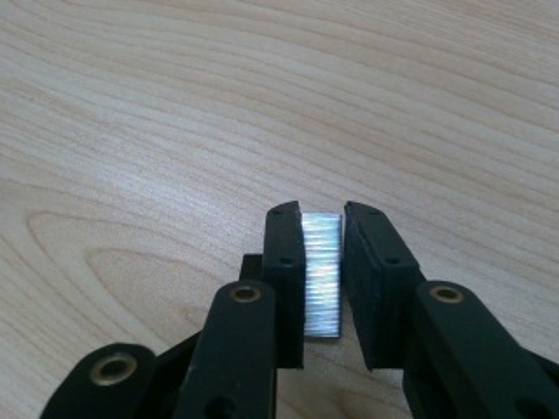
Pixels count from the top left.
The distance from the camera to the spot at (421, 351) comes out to 66mm.
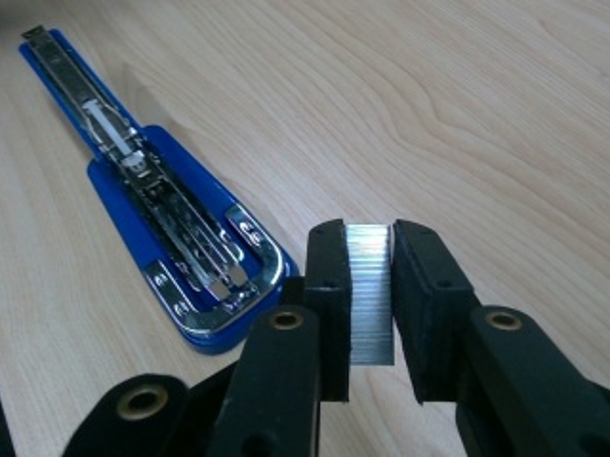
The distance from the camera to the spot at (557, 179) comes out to 199mm.
